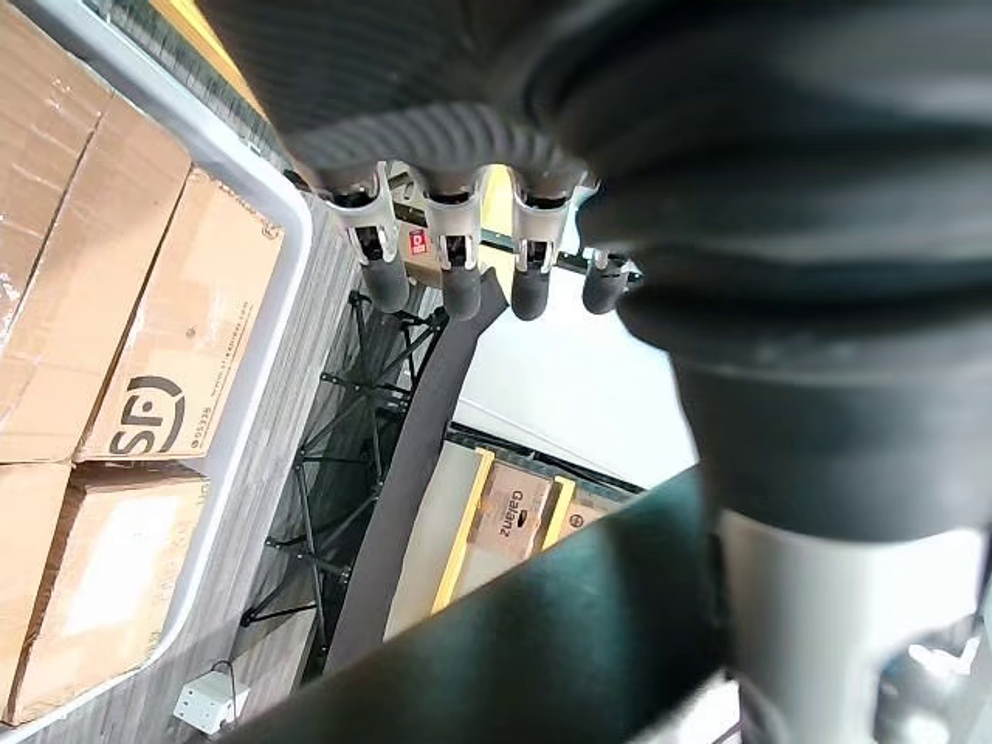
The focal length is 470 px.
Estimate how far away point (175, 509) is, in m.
0.46
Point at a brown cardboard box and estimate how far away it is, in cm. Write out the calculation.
Position in the image: (129, 518)
Opposite edges: (73, 696), (144, 467)
Span in the image = √((144 - 73)² + (696 - 467)²) = 240 px
Physical span ≈ 21.2 cm
Depth = focal length · physical span / span in the image = 470 · 21.2 / 240 = 41.5 cm
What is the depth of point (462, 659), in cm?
8.1
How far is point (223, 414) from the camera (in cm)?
51.4
